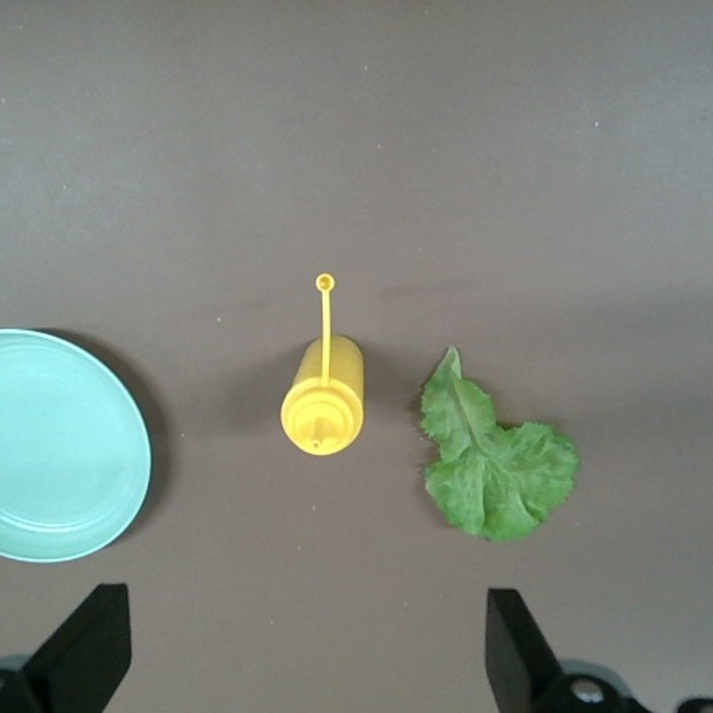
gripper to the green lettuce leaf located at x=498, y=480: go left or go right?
right

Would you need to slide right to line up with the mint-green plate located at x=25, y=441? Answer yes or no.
no

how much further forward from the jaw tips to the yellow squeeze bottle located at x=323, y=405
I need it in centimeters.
18 cm

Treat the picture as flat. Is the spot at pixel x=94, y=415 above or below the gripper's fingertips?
above

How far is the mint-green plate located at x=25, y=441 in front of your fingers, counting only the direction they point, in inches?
13 in

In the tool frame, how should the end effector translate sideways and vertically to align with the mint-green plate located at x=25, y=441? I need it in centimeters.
left: 26 cm, then down: 3 cm

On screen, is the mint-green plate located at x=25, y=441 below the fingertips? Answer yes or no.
no

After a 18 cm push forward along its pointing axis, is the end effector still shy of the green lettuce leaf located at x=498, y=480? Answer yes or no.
yes

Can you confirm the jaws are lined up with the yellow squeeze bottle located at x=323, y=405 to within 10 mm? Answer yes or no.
no

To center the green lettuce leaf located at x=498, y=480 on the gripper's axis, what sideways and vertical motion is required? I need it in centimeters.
right: 13 cm, then down: 6 cm

